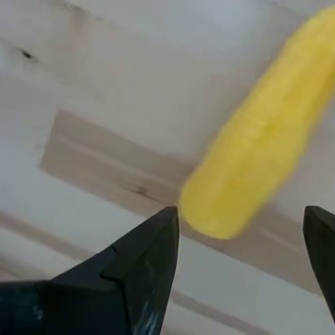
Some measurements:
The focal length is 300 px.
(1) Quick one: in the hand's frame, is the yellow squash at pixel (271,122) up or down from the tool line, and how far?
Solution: 1.1 in up
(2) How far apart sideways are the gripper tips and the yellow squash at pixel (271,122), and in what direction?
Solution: 0.6 in right
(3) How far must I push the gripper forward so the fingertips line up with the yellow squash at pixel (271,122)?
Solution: 1.5 in
